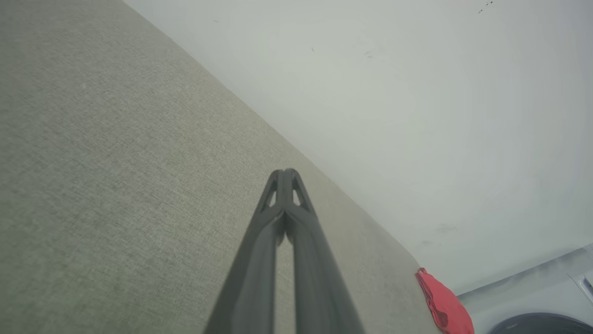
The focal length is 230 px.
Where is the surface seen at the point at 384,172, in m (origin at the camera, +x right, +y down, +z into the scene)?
(0.293, 0.042, 0.745)

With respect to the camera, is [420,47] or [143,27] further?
[420,47]

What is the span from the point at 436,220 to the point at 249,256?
0.986m

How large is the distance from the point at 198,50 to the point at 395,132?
59.0 centimetres

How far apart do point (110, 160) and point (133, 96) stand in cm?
9.2

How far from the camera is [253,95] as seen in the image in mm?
628

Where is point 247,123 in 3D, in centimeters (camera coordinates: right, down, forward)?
(-8.3, -6.3, 39.0)

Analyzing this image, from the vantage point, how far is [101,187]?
0.544ft

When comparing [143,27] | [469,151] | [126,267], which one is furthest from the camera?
[469,151]

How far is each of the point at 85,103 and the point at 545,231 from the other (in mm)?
1418

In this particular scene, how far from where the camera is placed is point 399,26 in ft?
1.740

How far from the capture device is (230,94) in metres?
0.416

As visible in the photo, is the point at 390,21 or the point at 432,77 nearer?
the point at 390,21

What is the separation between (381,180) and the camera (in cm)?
76.1

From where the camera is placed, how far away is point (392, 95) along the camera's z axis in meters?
0.616

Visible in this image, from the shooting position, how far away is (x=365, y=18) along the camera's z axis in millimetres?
525

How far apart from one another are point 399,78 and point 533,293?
1.101 meters

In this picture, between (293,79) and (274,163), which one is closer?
(274,163)

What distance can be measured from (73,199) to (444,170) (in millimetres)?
871

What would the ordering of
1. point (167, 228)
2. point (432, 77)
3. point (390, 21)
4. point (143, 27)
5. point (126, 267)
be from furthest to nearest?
point (432, 77)
point (390, 21)
point (143, 27)
point (167, 228)
point (126, 267)

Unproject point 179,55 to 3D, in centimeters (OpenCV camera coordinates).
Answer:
(-19.6, -17.5, 37.5)

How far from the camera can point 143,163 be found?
0.201 m

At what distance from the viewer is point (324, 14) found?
0.524m
